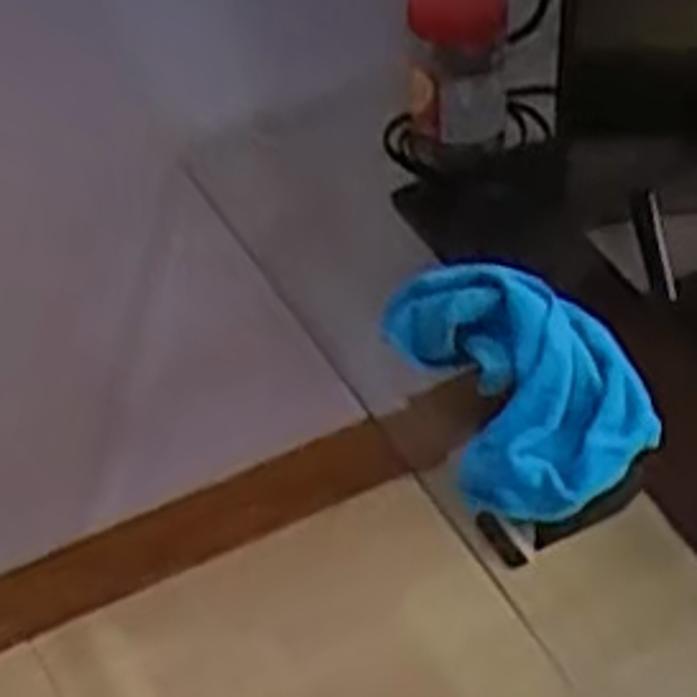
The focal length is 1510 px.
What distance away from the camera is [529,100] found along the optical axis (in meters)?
1.093

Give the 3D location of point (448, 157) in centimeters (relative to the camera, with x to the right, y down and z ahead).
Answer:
(7.2, -13.6, 109.4)

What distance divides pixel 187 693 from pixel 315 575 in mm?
162

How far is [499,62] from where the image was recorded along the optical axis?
1.055 m

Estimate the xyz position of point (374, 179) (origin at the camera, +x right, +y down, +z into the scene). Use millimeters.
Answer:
(19, -120, 1103)

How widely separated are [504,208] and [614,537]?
1.337 ft

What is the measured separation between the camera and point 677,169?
1225 mm

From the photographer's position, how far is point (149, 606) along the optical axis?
1353mm

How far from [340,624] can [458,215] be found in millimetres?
447

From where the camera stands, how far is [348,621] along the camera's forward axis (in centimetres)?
137.7

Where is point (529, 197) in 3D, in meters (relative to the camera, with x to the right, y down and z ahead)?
(0.133, -0.110, 1.114)

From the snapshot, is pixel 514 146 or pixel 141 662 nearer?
pixel 514 146

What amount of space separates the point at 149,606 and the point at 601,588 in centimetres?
41.1

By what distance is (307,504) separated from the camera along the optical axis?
4.808 ft

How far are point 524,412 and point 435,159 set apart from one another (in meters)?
0.234

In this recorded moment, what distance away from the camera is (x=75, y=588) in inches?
54.45

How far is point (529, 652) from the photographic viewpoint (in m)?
1.351

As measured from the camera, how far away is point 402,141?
1093 millimetres

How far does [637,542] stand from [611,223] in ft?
1.205

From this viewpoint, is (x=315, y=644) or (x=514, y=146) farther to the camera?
(x=315, y=644)
